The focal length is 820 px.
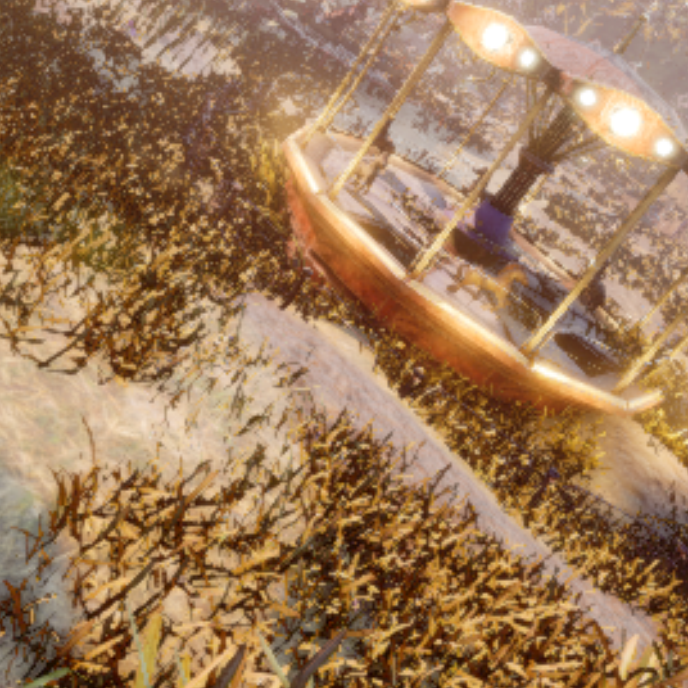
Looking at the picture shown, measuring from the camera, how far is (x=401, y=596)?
20.9 ft

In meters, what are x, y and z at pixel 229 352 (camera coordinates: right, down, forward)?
(-1.12, 0.02, 8.00)

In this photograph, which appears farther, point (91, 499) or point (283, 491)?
point (283, 491)

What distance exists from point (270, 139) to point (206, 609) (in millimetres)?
15030

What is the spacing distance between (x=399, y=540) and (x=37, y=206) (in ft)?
14.8

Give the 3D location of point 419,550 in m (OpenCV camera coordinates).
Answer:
(0.55, 1.50, 6.98)

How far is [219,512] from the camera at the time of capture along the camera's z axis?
618 centimetres

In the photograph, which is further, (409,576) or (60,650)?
(409,576)

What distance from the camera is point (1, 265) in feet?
20.0

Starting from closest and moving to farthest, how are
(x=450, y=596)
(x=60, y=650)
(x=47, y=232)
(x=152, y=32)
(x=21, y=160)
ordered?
(x=60, y=650) → (x=450, y=596) → (x=47, y=232) → (x=21, y=160) → (x=152, y=32)

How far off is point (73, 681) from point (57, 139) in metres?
6.52

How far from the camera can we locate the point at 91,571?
4762mm

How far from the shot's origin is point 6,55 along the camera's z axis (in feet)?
38.3

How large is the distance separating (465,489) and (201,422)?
11.9ft

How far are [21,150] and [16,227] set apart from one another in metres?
1.70

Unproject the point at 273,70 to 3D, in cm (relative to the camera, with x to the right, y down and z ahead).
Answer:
(-208, -804, 2284)

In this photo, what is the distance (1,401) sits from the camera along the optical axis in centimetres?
560

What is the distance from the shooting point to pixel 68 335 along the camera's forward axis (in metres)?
6.41

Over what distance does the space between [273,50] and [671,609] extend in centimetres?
2133

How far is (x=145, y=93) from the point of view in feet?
53.8

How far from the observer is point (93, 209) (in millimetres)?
8390

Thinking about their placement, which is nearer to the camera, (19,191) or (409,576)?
(409,576)

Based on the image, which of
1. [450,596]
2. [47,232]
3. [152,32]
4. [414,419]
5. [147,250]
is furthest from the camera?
[152,32]
